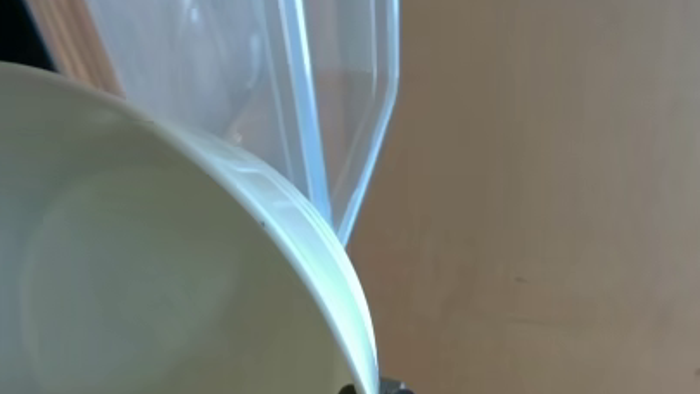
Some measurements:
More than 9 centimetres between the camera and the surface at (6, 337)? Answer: yes
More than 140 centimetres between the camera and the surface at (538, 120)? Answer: no
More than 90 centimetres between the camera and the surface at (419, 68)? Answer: no
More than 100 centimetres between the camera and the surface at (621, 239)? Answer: no
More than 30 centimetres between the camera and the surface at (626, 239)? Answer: yes
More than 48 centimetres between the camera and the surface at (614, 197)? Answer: yes
